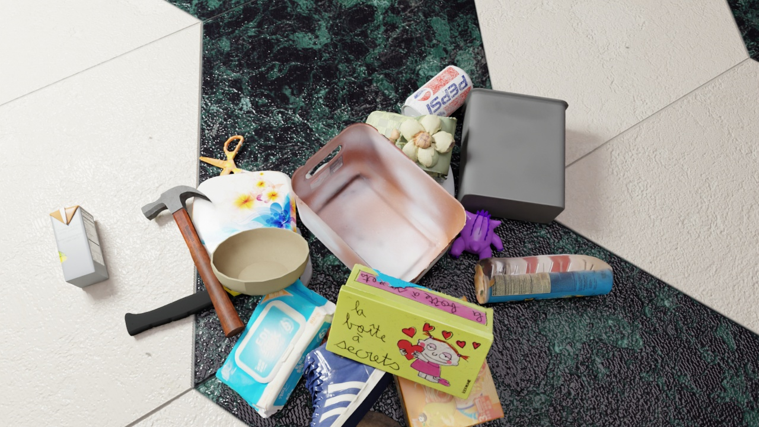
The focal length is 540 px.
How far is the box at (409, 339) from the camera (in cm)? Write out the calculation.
Edge pixels: (336, 304), (487, 355)
True size across the view ≈ 23.2 cm
Size in pixels = sqrt((487 - 336)^2 + (355 - 304)^2) = 159 px
Depth = focal length * true size / size in pixels = 540 * 23.2 / 159 = 78.8 cm
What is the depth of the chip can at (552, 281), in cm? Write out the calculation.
Edge pixels: (474, 281), (612, 271)
True size across the view ≈ 24.3 cm
Size in pixels = sqrt((612 - 474)^2 + (281 - 271)^2) = 138 px
Depth = focal length * true size / size in pixels = 540 * 24.3 / 138 = 95.1 cm
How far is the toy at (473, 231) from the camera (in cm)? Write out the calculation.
Edge pixels: (450, 248), (503, 248)
True size across the view ≈ 9.5 cm
Size in pixels = 503 - 450 = 53 px
Depth = focal length * true size / size in pixels = 540 * 9.5 / 53 = 96.8 cm
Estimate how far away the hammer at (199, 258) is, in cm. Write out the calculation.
Edge pixels: (157, 199), (243, 327)
True size across the view ≈ 25.8 cm
Size in pixels = sqrt((243 - 157)^2 + (327 - 199)^2) = 154 px
Depth = focal length * true size / size in pixels = 540 * 25.8 / 154 = 90.5 cm
